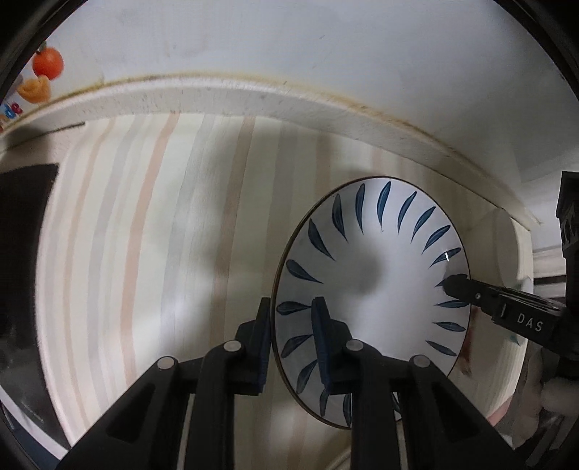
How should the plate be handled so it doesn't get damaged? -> Hold it firmly but gently by the rim and set it down softly, since it looks like it could chip or break.
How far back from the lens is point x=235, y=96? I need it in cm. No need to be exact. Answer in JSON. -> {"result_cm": 19}
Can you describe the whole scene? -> A wide-angle view looks down on a pale surface with soft stripes, where a white plate with blue marks around its rim is tilted up by a black gripper. A dark panel is at the left edge, and small red and orange round items are in the upper left corner. More black equipment is at the right, near some pale objects.
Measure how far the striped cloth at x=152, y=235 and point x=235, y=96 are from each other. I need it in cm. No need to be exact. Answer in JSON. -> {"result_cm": 17}
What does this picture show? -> A black gripper is at a white plate with dark blue leaf-shaped marks around its rim, above a striped surface.
